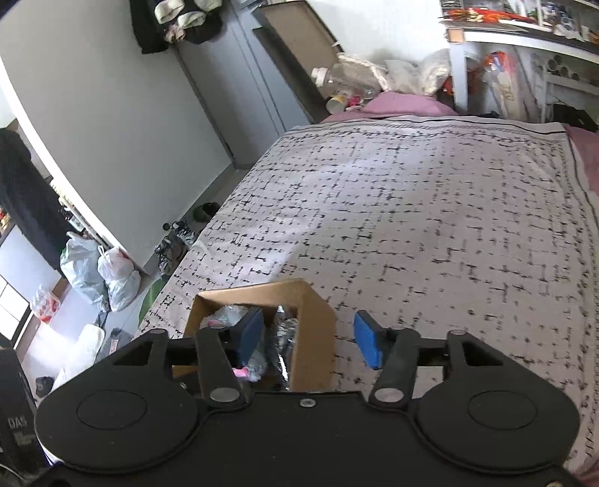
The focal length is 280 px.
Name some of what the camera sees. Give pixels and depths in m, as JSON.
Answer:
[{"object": "white bedspread", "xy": [411, 209], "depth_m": 0.403}, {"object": "plush toy", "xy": [224, 314], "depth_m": 0.315}, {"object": "box", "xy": [314, 330], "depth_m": 0.259}]

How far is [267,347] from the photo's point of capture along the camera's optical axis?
11.47 inches

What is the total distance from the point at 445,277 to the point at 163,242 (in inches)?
51.55

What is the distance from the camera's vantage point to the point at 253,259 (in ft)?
1.526

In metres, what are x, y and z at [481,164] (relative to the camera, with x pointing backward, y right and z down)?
(-0.417, 0.312, -0.149)

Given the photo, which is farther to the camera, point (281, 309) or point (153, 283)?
point (153, 283)

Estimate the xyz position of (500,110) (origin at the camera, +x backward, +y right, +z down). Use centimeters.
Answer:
(-70.3, 66.1, -46.9)

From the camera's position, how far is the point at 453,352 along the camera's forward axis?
2.84 inches

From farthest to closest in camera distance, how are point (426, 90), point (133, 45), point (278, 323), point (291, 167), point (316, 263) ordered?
1. point (133, 45)
2. point (426, 90)
3. point (291, 167)
4. point (316, 263)
5. point (278, 323)

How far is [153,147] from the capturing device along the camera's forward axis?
1257 millimetres

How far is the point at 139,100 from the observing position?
3.626 feet

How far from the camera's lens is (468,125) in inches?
19.38

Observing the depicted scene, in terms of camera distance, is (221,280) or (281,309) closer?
(281,309)

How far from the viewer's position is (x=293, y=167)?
0.610 meters

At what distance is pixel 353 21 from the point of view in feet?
2.690

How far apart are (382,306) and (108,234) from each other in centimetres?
137.9

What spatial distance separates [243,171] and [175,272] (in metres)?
1.354

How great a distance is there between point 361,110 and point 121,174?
114.7 centimetres
